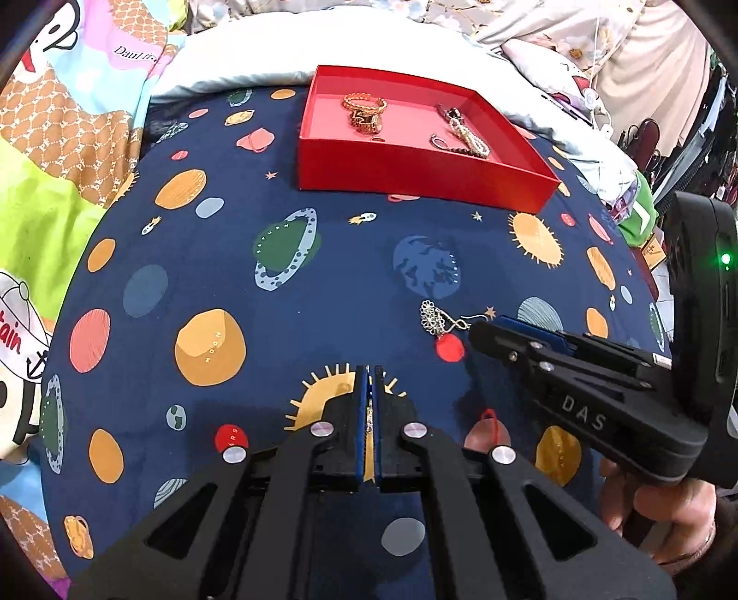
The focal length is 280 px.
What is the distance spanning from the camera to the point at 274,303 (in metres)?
0.167

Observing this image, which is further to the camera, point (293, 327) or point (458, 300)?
point (458, 300)

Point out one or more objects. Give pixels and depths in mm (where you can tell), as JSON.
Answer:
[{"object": "silver earring", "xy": [436, 318], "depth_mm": 180}, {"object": "red tray", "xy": [415, 177], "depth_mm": 213}, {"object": "pale pillow", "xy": [240, 60]}, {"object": "ring", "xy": [440, 141]}, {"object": "gold bracelet", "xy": [364, 103]}, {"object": "colourful monkey-print quilt", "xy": [55, 161]}]

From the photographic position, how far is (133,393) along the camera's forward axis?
12.1cm

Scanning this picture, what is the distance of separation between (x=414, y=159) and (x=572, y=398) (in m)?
0.189

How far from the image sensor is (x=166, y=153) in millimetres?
229

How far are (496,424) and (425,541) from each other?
0.274 ft

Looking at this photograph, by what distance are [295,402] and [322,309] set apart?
0.058 meters

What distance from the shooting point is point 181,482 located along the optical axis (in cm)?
10.5

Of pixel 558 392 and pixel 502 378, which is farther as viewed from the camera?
pixel 502 378

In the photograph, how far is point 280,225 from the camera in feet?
0.644

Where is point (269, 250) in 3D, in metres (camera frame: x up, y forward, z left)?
(0.034, 0.184, 0.068)

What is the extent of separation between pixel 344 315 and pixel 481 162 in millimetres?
162

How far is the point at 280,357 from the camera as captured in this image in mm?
152

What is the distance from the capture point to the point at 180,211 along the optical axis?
0.190 meters

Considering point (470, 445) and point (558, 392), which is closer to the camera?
point (558, 392)

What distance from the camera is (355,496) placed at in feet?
0.400

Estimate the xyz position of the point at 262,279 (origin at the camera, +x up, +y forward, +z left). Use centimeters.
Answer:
(1.3, 17.3, 6.8)
